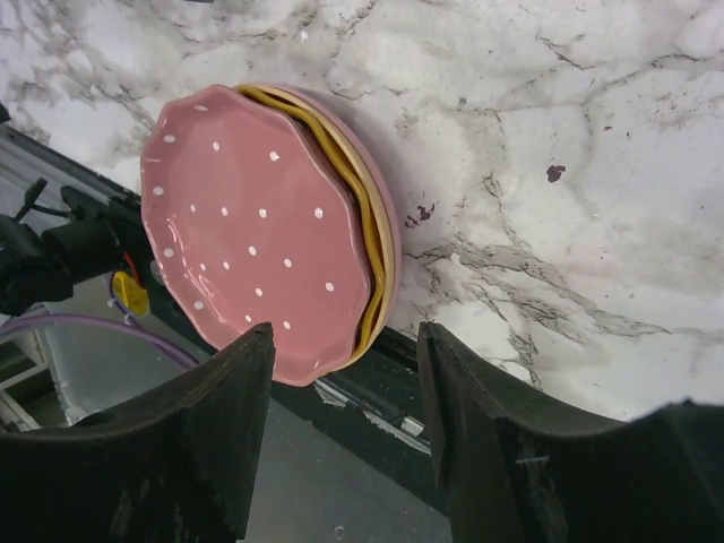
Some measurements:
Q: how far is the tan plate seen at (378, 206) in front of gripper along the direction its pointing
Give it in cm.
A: 9.9 cm
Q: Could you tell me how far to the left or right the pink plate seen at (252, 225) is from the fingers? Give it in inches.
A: Left by 2.6 in
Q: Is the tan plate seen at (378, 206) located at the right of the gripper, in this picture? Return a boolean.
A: True
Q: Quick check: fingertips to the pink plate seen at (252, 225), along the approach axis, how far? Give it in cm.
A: 13.0 cm
